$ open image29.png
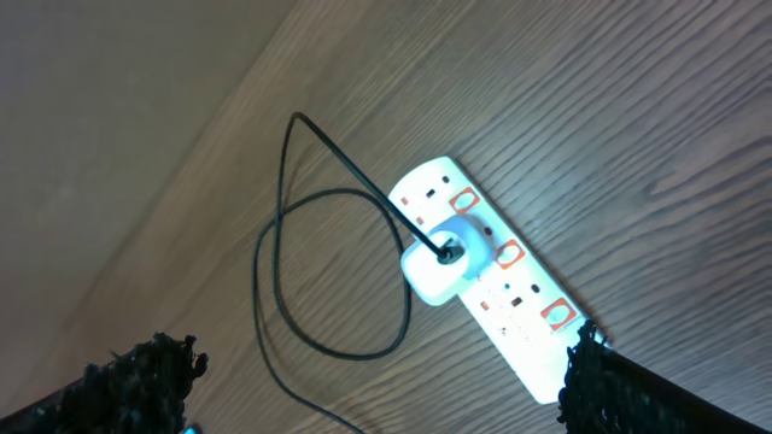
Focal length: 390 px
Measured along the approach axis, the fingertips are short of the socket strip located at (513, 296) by 17.4 cm.
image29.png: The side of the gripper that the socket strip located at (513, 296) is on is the right.
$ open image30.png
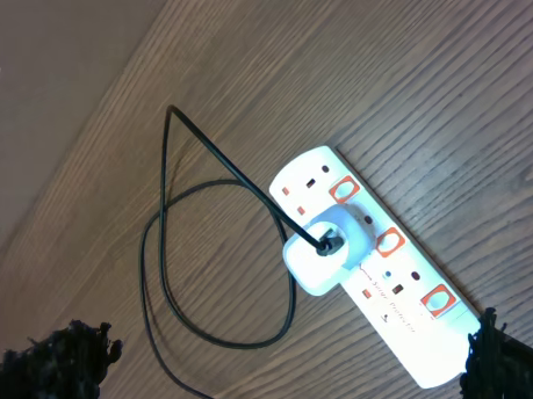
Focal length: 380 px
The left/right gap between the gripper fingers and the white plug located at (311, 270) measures 1.5 cm right.
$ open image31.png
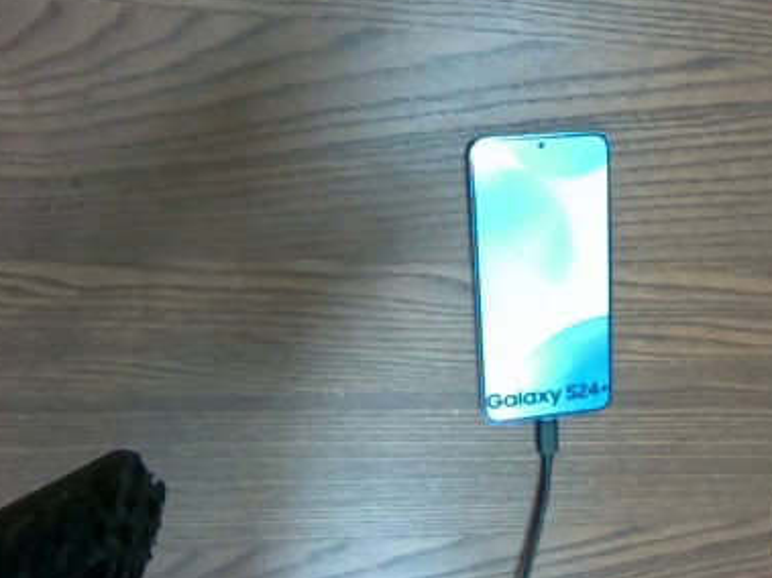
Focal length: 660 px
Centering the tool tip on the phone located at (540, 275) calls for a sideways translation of 3.5 cm right.
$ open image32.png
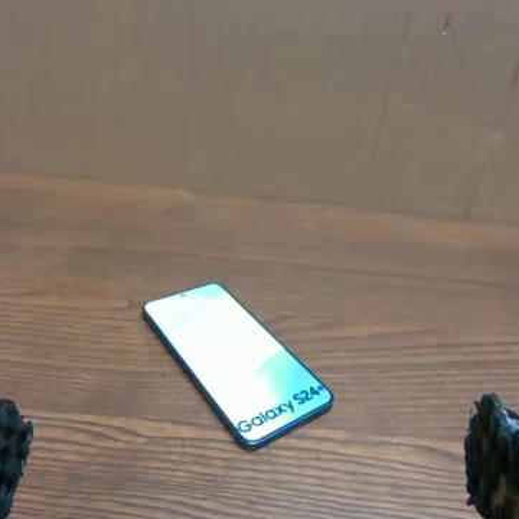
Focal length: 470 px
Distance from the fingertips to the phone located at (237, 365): 24.2 cm.
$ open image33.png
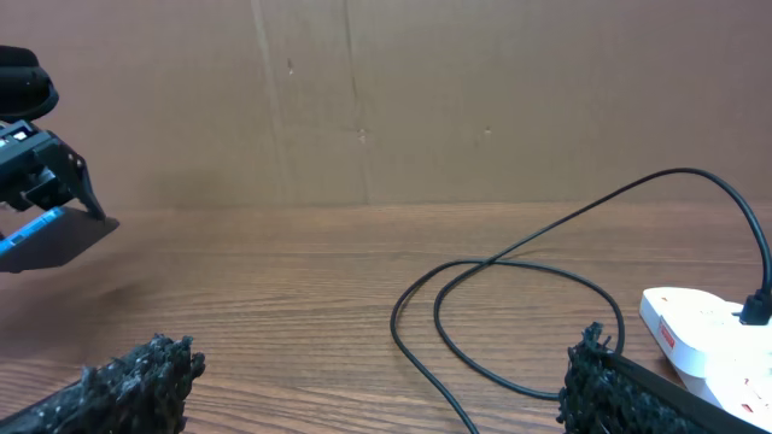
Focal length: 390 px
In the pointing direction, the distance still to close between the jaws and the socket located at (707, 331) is 13.9 cm.
